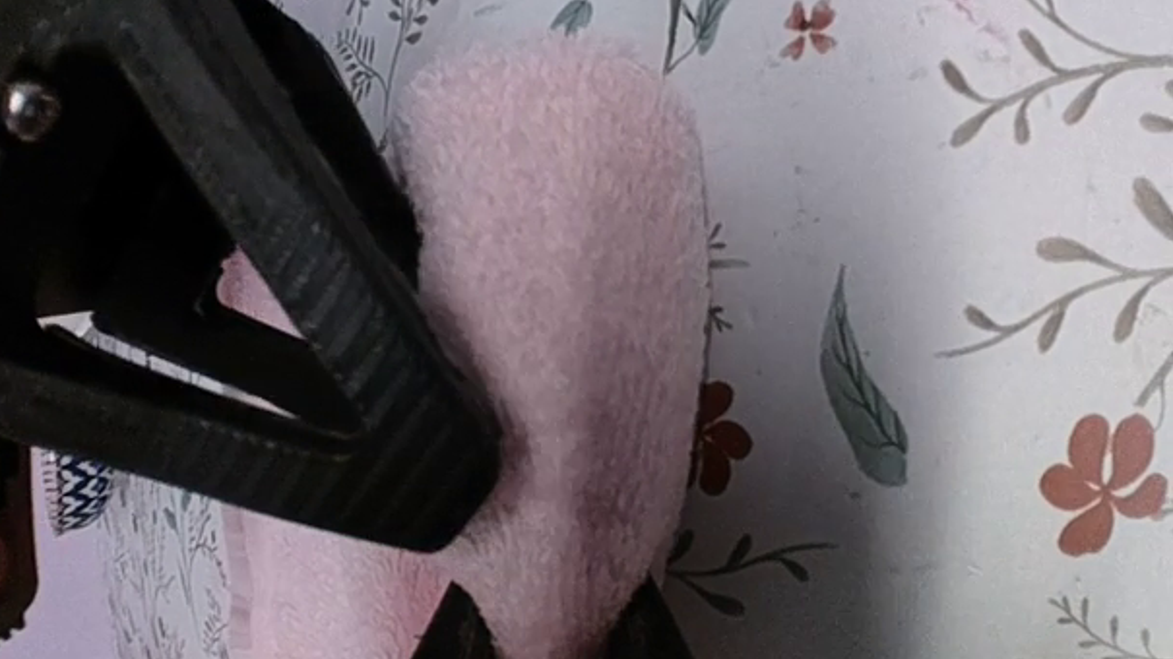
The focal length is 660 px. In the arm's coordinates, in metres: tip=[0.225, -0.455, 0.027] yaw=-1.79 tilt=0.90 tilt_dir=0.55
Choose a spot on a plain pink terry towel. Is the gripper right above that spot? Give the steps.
Plain pink terry towel: at (549, 156)
Spot straight below the gripper: (633, 564)
Gap right in the picture ~ 0.010 m, ignoring height (the point only appears left of the landing spot because of the viewpoint)
Gap up in the picture ~ 0.064 m
Picture right, in the arm's axes = (cos(yaw), sin(yaw)) = (cos(-1.79), sin(-1.79)) = (-0.217, -0.976)
Picture up, in the arm's axes = (-sin(yaw), cos(yaw)) = (0.976, -0.217)
Move = gap right * picture right + gap up * picture up = 0.010 * (-0.217, -0.976) + 0.064 * (0.976, -0.217) = (0.060, -0.024) m
Goal = tip + move = (0.225, -0.455) + (0.060, -0.024) = (0.285, -0.479) m
Distance to move = sqrt(0.060**2 + (-0.024)**2) = 0.065 m
Lined up (within 0.02 m)? 0.065 >= 0.02, so no
